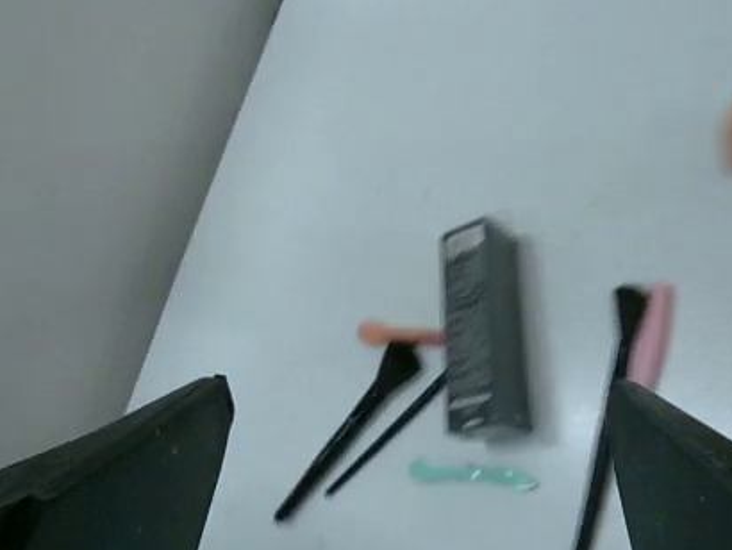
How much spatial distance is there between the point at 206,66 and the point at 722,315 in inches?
28.90

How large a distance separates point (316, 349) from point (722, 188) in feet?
1.195

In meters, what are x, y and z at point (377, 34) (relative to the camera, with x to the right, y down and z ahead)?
(0.013, -0.243, 0.723)

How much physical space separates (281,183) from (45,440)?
1.376 feet

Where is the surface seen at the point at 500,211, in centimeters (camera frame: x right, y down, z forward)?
(10.3, -4.8, 52.7)

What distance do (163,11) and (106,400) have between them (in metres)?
0.479

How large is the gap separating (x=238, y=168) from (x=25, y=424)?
38.4 centimetres

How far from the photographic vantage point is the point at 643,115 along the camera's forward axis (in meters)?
0.462

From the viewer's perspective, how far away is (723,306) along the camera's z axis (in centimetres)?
38.1

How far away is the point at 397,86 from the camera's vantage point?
2.204 feet

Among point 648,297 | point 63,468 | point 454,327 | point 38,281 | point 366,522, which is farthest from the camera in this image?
point 38,281

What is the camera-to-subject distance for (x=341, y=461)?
1.851 feet

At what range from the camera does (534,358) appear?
1.519ft

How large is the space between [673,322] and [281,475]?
364 millimetres

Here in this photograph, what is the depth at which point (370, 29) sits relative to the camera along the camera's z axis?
737mm

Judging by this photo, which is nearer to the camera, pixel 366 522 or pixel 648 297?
pixel 648 297

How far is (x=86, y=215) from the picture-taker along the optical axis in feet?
2.817

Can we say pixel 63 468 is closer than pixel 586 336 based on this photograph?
Yes

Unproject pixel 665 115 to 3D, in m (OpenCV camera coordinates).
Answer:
(0.198, -0.106, 0.450)

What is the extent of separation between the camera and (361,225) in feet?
2.111

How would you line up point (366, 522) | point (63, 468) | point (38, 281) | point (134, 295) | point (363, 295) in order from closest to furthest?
point (63, 468) → point (366, 522) → point (363, 295) → point (38, 281) → point (134, 295)

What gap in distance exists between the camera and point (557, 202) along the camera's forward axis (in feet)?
1.611
